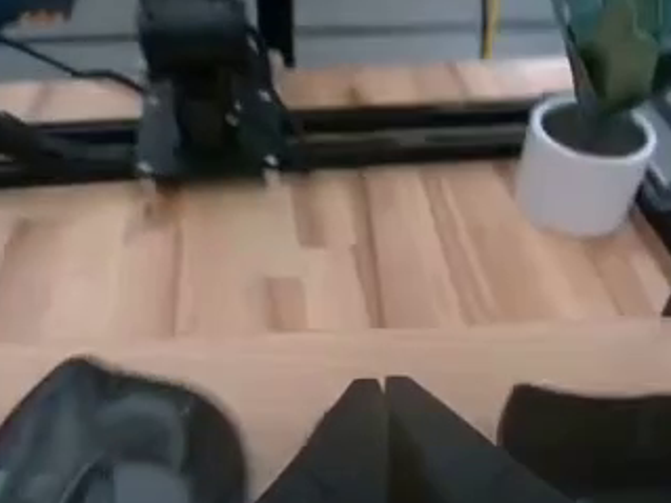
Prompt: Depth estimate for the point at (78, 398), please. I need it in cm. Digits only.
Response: 22.5

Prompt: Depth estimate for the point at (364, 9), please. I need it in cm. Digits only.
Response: 268.5

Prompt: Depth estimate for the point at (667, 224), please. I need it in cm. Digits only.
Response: 55.3

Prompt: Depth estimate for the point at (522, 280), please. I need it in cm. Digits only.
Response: 52.1

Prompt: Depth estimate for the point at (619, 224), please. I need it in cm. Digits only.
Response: 56.8

